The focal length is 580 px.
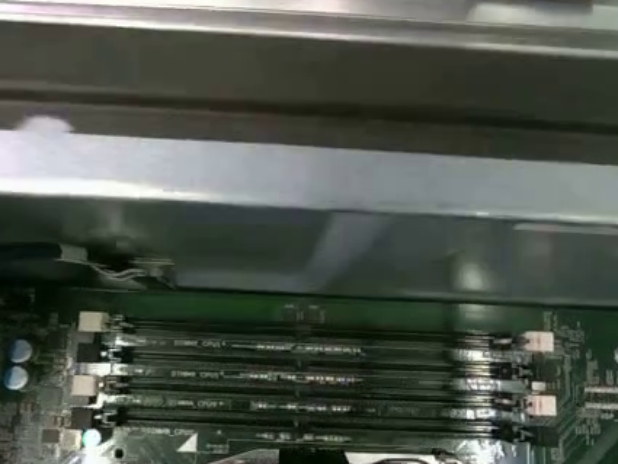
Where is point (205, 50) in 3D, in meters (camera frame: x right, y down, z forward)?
(-0.044, -0.076, 0.243)

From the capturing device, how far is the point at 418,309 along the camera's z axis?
21.0 cm

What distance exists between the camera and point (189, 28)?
0.243 meters

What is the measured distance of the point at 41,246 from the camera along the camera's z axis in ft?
0.502

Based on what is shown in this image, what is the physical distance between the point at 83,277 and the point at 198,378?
53 millimetres

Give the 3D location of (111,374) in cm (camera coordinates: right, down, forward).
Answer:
(-6.7, 4.8, 18.8)

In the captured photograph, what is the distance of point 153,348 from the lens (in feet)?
0.650

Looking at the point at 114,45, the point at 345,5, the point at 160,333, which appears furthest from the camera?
the point at 345,5

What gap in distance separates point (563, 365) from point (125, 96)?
7.93 inches

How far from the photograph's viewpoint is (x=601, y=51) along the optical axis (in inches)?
10.34

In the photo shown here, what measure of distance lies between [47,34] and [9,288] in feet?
0.350

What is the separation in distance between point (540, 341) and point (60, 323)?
0.547ft

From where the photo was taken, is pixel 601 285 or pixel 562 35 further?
pixel 562 35

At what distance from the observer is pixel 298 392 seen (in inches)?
7.88

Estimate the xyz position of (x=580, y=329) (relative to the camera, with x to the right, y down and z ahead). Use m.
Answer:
(0.100, 0.036, 0.215)

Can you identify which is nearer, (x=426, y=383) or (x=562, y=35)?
(x=426, y=383)

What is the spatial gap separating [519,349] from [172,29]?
0.185m

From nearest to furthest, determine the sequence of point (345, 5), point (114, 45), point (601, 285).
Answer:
point (601, 285) < point (114, 45) < point (345, 5)

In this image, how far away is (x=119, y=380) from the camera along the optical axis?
0.192 m

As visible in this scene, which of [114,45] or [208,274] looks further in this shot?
[114,45]

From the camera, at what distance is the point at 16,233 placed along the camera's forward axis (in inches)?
5.58

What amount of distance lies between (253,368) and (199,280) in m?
0.037

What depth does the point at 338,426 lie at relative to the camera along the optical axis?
0.198 m
